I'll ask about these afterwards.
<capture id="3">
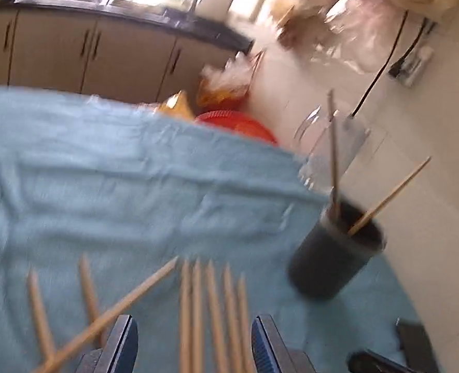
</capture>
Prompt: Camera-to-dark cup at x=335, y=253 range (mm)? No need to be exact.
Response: 317 mm

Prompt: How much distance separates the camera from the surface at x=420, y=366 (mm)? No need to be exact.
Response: 318 mm

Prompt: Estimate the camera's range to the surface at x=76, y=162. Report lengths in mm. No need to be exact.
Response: 368 mm

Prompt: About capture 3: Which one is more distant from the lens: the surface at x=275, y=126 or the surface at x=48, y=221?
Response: the surface at x=275, y=126

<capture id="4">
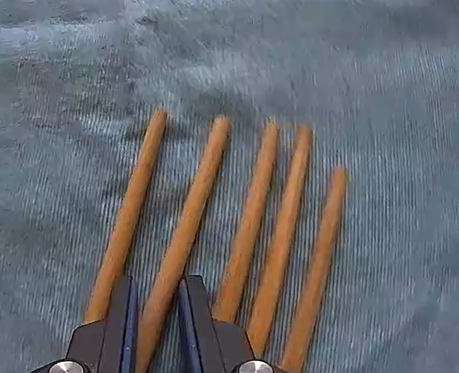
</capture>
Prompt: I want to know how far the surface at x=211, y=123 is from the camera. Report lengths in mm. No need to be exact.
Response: 141 mm

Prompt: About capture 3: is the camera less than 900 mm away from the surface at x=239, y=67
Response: no

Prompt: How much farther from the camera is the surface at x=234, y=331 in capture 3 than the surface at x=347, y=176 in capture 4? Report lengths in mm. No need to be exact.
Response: 126 mm

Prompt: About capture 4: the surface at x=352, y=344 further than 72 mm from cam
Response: yes

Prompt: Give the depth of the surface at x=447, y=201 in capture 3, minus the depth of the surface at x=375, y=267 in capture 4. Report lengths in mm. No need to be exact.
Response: 402 mm

